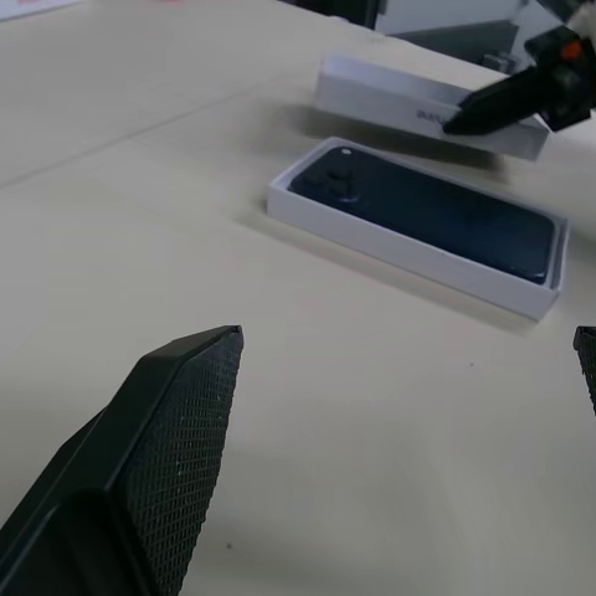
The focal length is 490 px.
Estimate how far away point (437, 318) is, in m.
0.252
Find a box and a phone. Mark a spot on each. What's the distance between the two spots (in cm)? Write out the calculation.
Box: pixel (518, 294), depth ≈ 26.3 cm
Phone: pixel (482, 229), depth ≈ 29.1 cm
Difference in the image plane ≈ 4.1 cm
Depth difference = 29.1 - 26.3 = 2.8 cm
Total distance = √(difference in the image plane² + depth difference²) = √(4.1² + 2.8²) = 5.0 cm
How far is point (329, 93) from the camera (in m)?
0.373
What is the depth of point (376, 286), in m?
0.263
